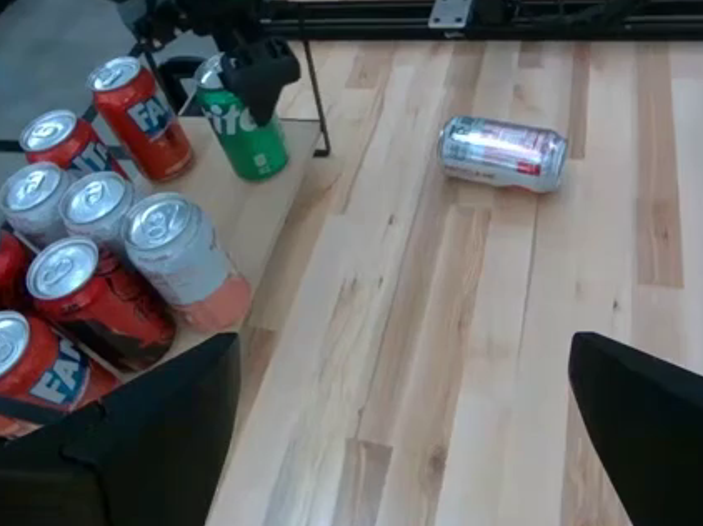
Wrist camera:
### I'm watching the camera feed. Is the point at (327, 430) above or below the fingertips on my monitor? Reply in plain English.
The point at (327, 430) appears below the fingertips in the image.

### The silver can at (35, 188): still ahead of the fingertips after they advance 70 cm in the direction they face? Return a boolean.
False

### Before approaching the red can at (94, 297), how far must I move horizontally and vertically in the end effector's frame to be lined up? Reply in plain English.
To center the red can at (94, 297) on the tool axis, the gripper moves 20.0 cm to the left and 10.0 cm down.

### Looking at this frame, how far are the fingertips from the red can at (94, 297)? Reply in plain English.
The red can at (94, 297) sits 34.0 cm from the gripper's fingertips.

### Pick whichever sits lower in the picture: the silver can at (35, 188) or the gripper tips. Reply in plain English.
In the picture, the gripper tips appear lower than the silver can at (35, 188).

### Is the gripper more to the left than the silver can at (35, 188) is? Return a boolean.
False

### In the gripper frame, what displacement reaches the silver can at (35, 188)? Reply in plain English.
Measured from the fingertips in gripper coordinates, the silver can at (35, 188) lies 27.8 cm to the left, 4.0 cm down and 34.1 cm forward.

